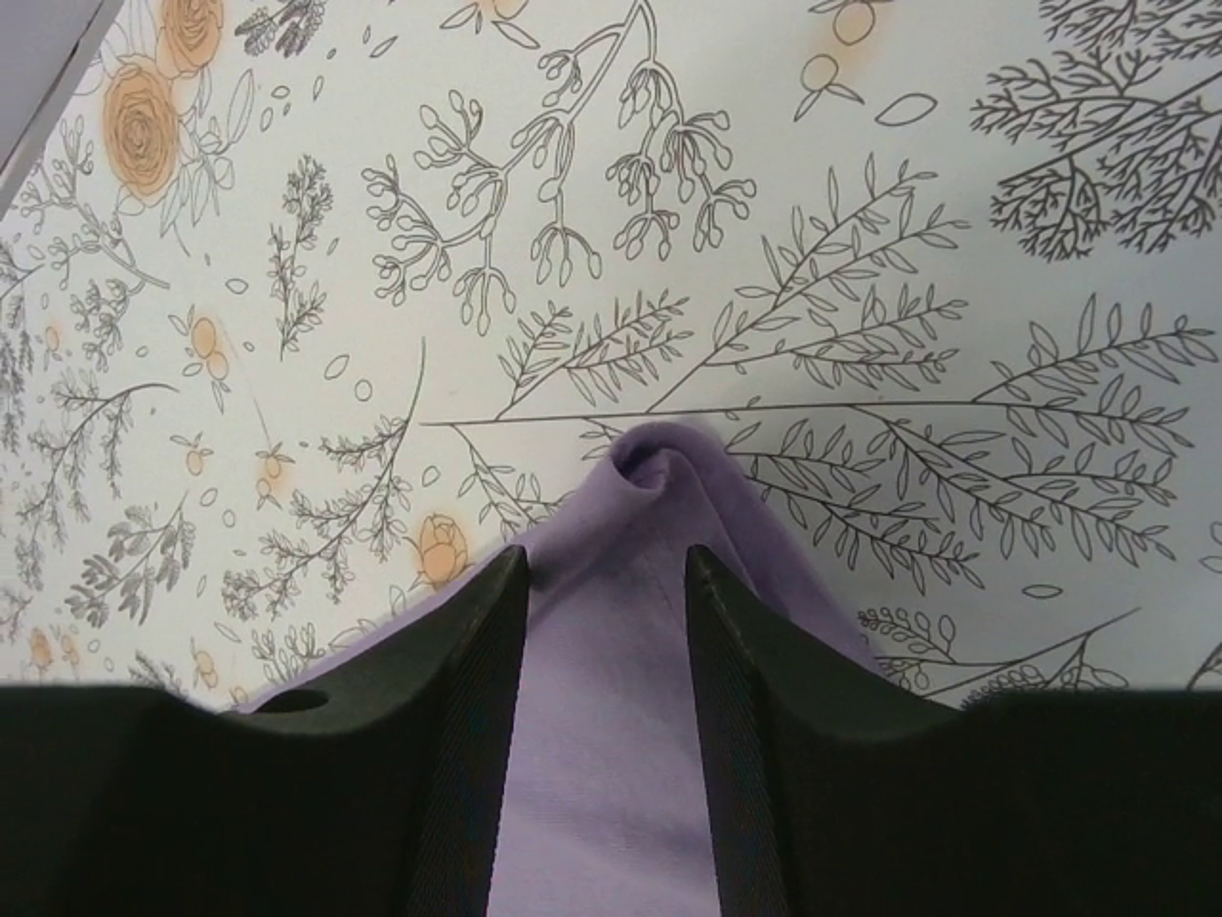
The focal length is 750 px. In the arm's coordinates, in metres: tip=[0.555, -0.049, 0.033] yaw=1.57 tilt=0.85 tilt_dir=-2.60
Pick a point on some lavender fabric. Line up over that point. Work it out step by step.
Lavender fabric: pixel (604, 822)
Going straight down, the gripper lands at: (639, 546)
Gap right in the image: about -0.009 m
Gap up in the image: about -0.070 m
Image right, in the arm's axes = (cos(yaw), sin(yaw)) = (cos(1.57), sin(1.57)) = (0.001, 1.000)
Image up, in the arm's axes = (-sin(yaw), cos(yaw)) = (-1.000, 0.001)
Move = gap right * image right + gap up * image up = -0.009 * (0.001, 1.000) + (-0.070) * (-1.000, 0.001) = (0.070, -0.009) m
Target = tip + move = (0.555, -0.049) + (0.070, -0.009) = (0.625, -0.058) m
Length of the move = sqrt(0.070^2 + (-0.009)^2) = 0.071 m
Lined up already (within 0.02 m)? 0.071 >= 0.02, so no
